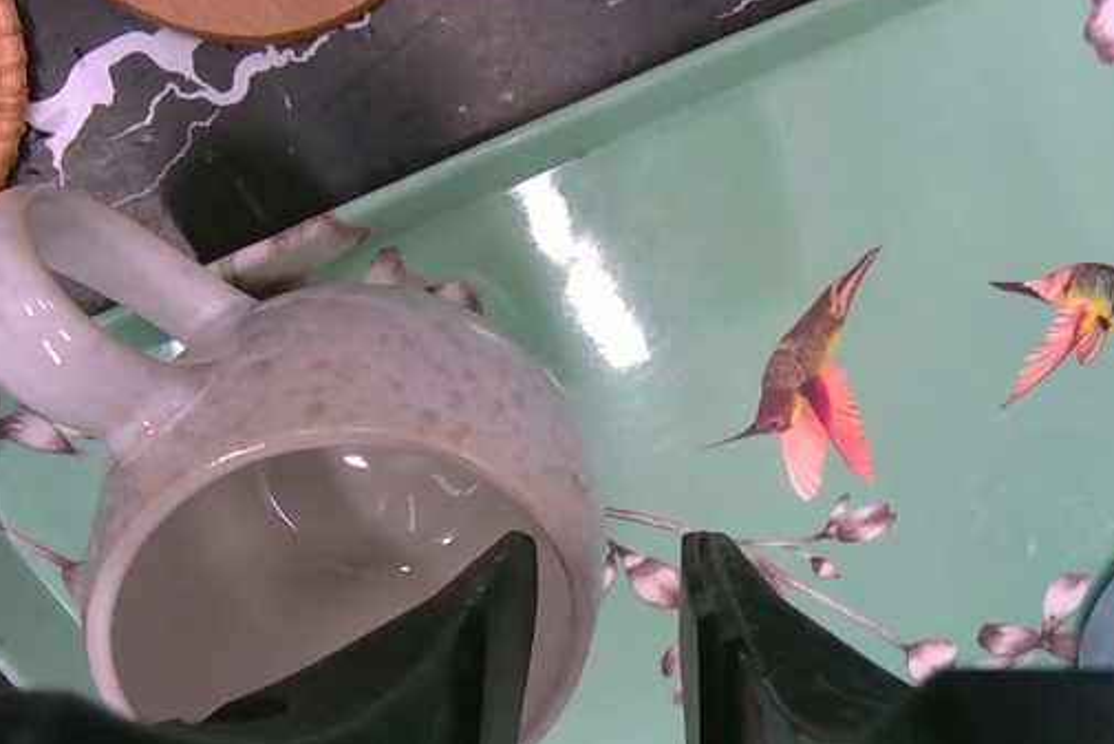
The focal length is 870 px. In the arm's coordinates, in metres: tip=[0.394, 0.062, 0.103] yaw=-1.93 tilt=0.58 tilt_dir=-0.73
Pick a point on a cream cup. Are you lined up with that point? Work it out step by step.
Cream cup: pixel (323, 484)
Where the gripper would land: (607, 545)
Error right in the image ≈ -0.053 m
Error up in the image ≈ -0.009 m, after correcting for the viewing angle (in raw pixels, the point is above the landing spot)
Image right, in the arm's axes = (cos(yaw), sin(yaw)) = (cos(-1.93), sin(-1.93)) = (-0.352, -0.936)
Image up, in the arm's axes = (-sin(yaw), cos(yaw)) = (0.936, -0.352)
Move = error right × image right + error up × image up = -0.053 × (-0.352, -0.936) + (-0.009) × (0.936, -0.352) = (0.010, 0.053) m
Target = tip + move = (0.394, 0.062) + (0.010, 0.053) = (0.404, 0.115) m
Length of the move = √(0.010² + 0.053²) = 0.054 m
Lined up (within 0.02 m)? 0.054 ≥ 0.02, so no
